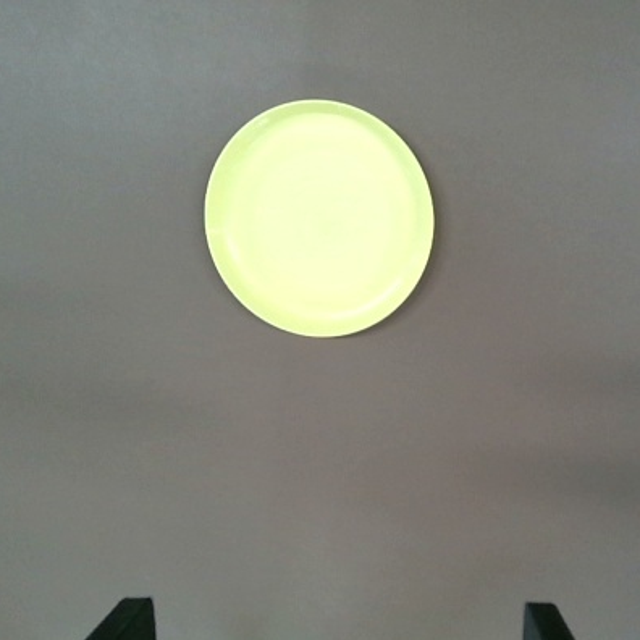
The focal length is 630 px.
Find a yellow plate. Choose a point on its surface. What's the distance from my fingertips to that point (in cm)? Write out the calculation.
Where the fingertips would meet: at (345, 618), depth: about 16.4 cm
Yellow plate: at (320, 206), depth: about 50.8 cm
Ahead = object depth - fingertip depth = 50.8 - 16.4 = 34.4 cm
Right of the fingertips: about -4.3 cm
Down from the fingertips: about -21.0 cm
Total distance = sqrt(ahead^2 + right^2 + down^2) = sqrt(34.4^2 + (-4.3)^2 + (-21.0)^2) = 40.5 cm
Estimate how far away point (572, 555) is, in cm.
59.6
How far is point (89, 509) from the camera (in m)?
0.62
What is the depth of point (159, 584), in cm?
63.7
